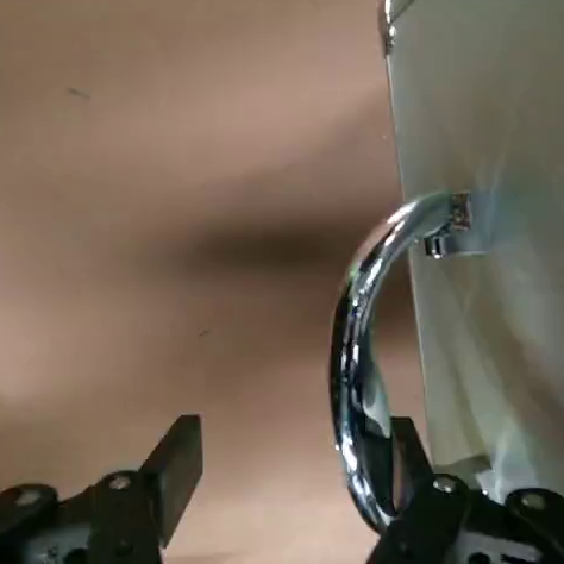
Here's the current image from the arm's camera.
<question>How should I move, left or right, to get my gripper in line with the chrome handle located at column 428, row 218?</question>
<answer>right</answer>
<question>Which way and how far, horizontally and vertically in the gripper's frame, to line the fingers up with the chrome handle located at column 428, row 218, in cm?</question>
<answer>4.4 to the right, 7.3 up</answer>
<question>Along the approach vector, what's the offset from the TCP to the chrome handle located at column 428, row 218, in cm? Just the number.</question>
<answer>0.7</answer>
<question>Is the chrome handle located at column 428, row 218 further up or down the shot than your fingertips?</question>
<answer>up</answer>
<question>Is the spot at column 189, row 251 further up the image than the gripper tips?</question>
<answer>yes</answer>
